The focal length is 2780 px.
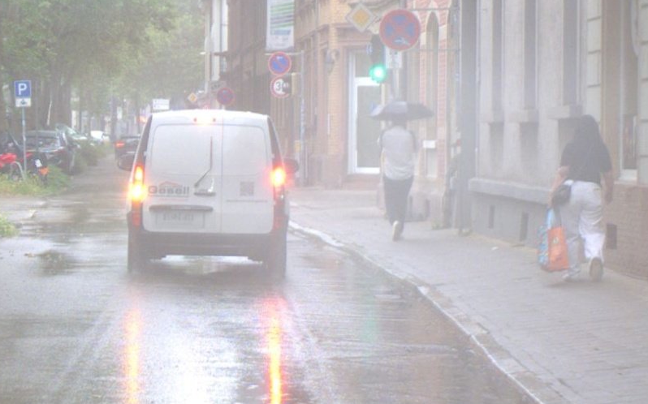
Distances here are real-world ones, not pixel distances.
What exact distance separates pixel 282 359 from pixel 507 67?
9892mm

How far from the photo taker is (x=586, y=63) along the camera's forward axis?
3112cm

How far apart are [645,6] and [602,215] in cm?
285

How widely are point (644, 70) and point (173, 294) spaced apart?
5.50 meters

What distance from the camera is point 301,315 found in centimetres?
2965

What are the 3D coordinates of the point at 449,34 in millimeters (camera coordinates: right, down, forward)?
(2059, -2738, 45790)

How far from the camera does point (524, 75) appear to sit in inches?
1458

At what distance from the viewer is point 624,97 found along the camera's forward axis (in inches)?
1128

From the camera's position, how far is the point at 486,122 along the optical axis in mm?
40681

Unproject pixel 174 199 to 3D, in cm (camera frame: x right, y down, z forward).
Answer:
(-158, -3, 2950)

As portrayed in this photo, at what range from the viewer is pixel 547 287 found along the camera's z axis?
2650 centimetres

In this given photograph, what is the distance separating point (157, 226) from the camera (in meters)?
29.2

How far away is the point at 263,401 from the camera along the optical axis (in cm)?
2960

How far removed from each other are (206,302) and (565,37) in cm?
596

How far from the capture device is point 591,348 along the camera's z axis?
19.7m

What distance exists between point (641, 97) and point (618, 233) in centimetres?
235

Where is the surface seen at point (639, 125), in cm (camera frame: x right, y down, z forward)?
(319, -77, 2832)
